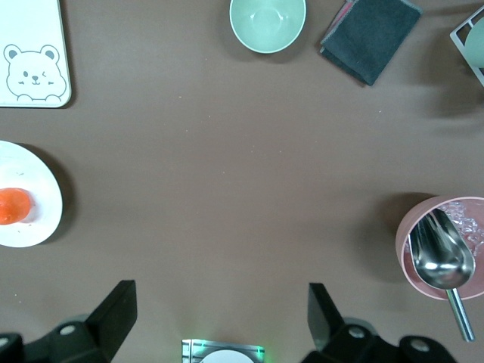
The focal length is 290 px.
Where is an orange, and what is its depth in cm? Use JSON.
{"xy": [13, 198], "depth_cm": 56.9}
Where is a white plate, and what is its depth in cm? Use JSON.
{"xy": [24, 172], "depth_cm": 59.4}
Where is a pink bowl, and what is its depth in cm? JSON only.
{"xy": [411, 218], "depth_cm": 53.0}
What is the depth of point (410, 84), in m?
0.521
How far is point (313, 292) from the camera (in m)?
0.136
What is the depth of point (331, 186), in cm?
57.6
